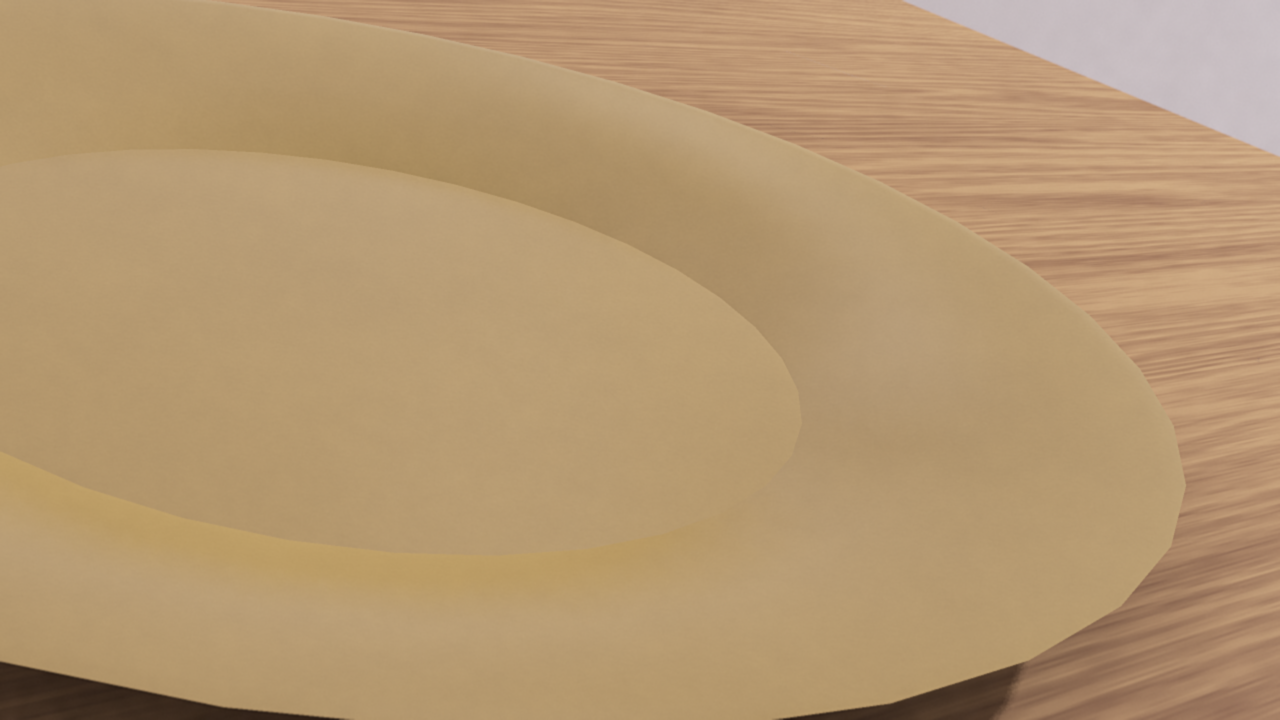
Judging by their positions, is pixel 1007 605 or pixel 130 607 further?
pixel 1007 605

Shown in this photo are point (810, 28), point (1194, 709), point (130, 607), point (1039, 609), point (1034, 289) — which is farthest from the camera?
point (810, 28)

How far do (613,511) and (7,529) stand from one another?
0.069 meters

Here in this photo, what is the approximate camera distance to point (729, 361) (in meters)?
0.247

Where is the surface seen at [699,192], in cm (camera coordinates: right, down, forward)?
(1.0, -2.9, 29.6)

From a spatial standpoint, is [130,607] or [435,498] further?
[435,498]

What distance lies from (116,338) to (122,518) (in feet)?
0.157

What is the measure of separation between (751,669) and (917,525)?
0.160 feet

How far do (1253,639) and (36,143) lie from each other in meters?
0.188

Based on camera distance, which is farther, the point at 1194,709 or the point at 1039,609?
the point at 1194,709

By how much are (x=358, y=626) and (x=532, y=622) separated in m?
0.017

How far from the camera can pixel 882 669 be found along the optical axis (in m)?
0.155

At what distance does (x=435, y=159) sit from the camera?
0.296m

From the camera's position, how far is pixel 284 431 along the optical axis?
198 millimetres

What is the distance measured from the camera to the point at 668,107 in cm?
32.1

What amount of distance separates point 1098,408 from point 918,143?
0.187 m

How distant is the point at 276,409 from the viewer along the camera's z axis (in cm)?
20.2

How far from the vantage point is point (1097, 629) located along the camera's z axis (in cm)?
20.6

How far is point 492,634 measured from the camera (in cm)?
15.3

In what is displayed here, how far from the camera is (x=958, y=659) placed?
0.520ft

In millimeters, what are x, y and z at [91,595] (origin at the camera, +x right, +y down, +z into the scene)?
(-46, 20, 143)

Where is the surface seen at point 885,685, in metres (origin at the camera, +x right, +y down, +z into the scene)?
(0.022, 0.029, 0.152)

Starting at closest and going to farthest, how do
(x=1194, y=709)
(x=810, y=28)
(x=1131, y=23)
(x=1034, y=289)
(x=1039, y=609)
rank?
(x=1039, y=609) < (x=1194, y=709) < (x=1034, y=289) < (x=810, y=28) < (x=1131, y=23)
